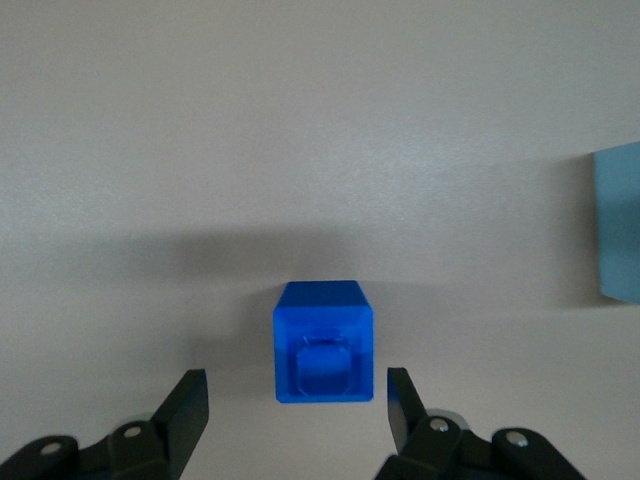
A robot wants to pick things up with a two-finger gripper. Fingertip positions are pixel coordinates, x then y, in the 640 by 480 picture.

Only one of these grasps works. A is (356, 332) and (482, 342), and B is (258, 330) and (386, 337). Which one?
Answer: B

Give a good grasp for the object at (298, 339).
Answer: [[258, 338], [386, 337]]

